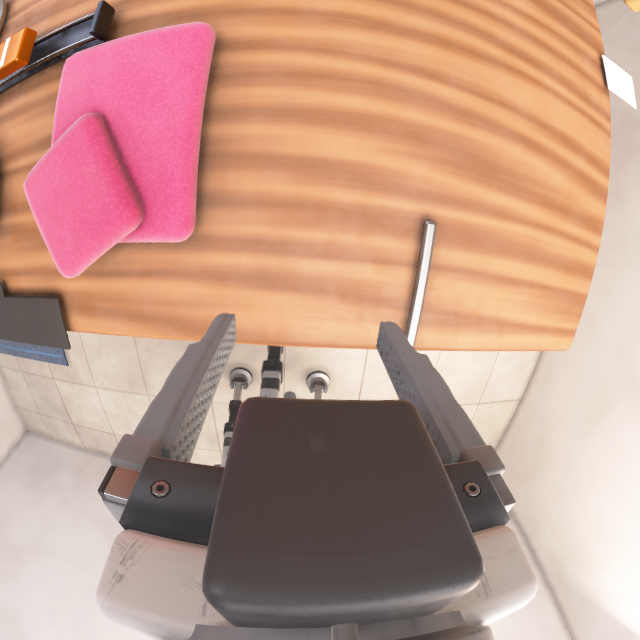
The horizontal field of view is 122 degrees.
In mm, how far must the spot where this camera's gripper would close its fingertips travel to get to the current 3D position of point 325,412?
122

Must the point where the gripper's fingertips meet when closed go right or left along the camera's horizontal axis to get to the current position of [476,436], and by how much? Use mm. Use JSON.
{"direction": "right", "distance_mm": 58}

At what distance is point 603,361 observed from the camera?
2.714ft

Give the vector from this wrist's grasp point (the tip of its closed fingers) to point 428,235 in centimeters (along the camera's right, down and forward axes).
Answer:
(11.2, -8.8, 10.1)

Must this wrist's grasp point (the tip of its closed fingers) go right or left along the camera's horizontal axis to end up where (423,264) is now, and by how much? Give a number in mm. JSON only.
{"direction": "right", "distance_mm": 109}

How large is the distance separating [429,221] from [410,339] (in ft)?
0.41

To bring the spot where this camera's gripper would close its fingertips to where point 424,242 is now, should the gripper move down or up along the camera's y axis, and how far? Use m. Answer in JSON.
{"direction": "up", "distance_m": 0.081}

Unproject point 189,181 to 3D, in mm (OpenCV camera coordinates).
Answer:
(-111, -118, 221)

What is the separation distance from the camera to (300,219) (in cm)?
26.7

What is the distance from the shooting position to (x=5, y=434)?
108.0 centimetres

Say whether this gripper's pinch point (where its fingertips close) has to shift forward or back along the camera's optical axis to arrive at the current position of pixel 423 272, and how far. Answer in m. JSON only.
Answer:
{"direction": "forward", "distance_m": 0.115}

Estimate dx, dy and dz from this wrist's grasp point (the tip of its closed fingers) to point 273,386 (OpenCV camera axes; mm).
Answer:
(-103, 152, 527)

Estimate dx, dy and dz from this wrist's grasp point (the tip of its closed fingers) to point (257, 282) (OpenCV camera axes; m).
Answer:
(-0.054, -0.043, 0.121)

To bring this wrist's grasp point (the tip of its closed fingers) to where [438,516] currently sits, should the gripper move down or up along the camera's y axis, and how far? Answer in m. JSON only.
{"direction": "down", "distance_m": 0.017}

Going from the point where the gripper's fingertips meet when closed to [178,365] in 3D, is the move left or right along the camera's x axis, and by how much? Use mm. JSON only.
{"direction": "left", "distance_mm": 49}

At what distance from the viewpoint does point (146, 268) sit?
27.4 centimetres

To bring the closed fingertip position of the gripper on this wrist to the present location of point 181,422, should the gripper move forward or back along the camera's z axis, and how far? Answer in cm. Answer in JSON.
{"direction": "back", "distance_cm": 8.7}

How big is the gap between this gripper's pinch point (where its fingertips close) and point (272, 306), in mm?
139
